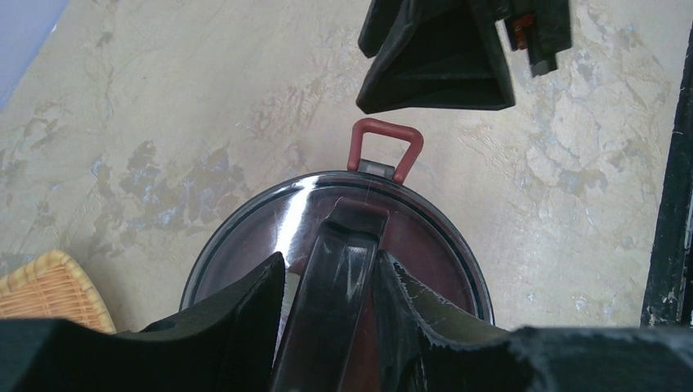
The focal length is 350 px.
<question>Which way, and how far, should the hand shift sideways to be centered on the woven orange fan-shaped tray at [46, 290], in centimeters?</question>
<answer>I'd say 27.6 cm left.</answer>
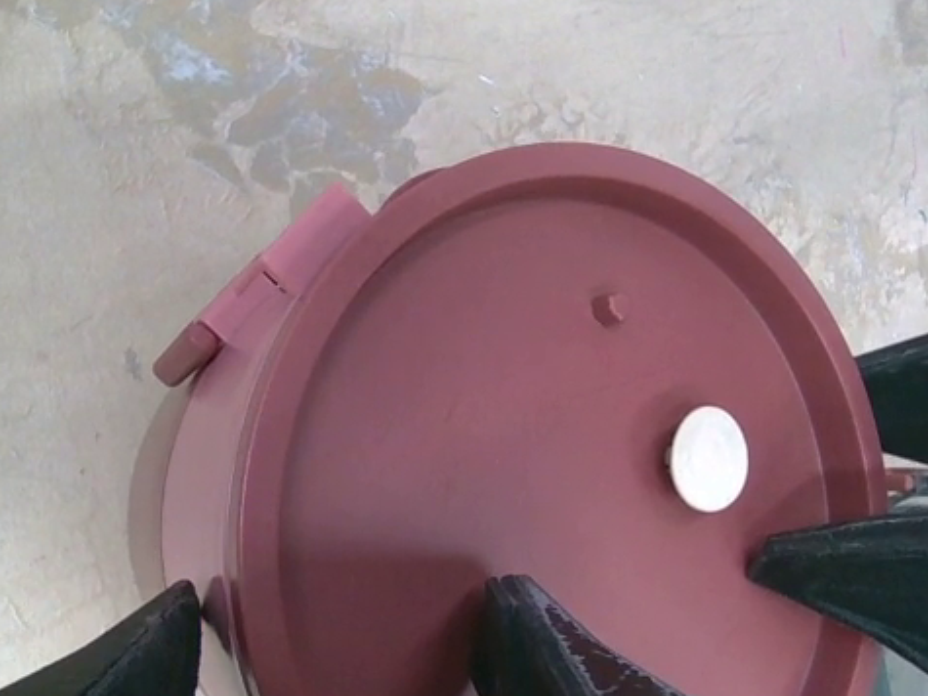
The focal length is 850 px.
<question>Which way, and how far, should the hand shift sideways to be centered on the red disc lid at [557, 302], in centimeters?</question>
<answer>I'd say 3.7 cm right.</answer>
